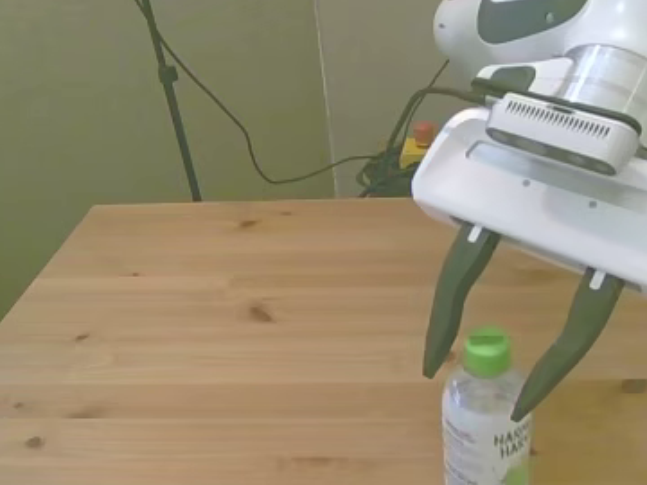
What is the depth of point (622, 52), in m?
0.42
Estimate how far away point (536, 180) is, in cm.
44.4
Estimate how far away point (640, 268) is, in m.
0.40
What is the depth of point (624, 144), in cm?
43.0
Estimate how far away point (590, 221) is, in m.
0.42
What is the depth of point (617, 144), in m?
0.43
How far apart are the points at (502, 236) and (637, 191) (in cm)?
9.3
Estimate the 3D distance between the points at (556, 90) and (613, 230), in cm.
9.5
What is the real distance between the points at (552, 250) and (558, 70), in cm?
11.3
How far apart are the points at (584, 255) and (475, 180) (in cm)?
9.0
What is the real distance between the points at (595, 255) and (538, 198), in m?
0.05
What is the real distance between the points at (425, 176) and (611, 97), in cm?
13.0
